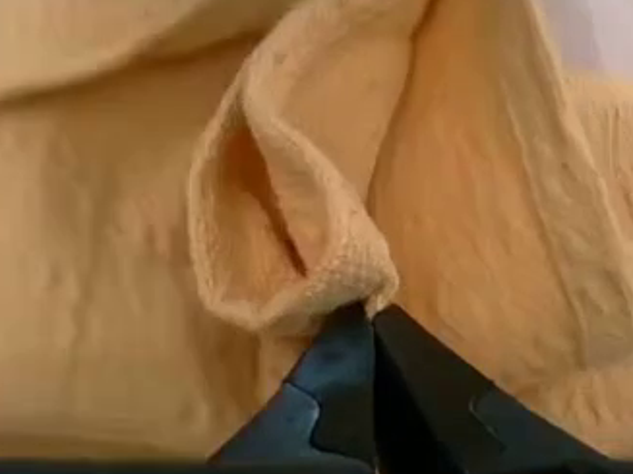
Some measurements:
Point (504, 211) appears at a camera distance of 13.3 centimetres.
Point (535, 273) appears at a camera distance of 13.1 centimetres.
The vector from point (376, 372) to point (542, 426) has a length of 2.4 centimetres.
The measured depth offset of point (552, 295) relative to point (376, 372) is 4.8 centimetres.
